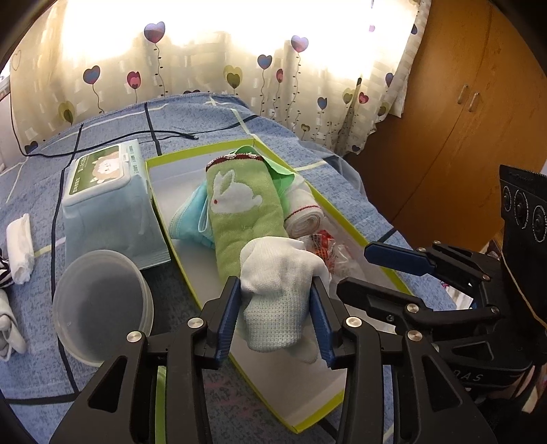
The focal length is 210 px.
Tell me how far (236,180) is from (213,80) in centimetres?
49.7

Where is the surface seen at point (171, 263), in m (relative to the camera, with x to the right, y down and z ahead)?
(-0.086, 0.029, 0.165)

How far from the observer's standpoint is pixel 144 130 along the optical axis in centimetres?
30.4

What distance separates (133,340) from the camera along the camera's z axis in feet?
0.20

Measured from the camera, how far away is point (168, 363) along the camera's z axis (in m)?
0.05

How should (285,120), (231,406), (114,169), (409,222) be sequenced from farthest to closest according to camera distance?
1. (409,222)
2. (285,120)
3. (114,169)
4. (231,406)

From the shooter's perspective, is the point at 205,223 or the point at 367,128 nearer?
the point at 205,223

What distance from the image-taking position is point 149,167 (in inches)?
7.89

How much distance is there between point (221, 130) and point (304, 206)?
0.836 feet

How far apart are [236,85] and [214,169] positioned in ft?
1.64

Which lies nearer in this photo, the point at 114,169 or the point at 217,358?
the point at 217,358

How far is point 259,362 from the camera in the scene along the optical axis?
0.426 feet

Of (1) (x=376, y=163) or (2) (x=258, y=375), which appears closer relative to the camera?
(2) (x=258, y=375)

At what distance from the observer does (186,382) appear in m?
0.05

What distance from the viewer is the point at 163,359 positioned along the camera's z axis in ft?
0.20

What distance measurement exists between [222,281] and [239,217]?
50 millimetres

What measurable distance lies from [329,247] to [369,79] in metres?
0.81

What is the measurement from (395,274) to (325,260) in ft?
0.24

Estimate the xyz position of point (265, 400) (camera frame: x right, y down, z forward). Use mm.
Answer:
(-4, 97, 90)

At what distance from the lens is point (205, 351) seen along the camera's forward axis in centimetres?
6.6

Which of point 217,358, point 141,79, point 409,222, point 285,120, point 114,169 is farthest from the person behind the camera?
point 409,222

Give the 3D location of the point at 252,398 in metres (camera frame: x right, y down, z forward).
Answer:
(-0.013, 0.119, 0.112)

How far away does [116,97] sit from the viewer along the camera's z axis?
0.32m
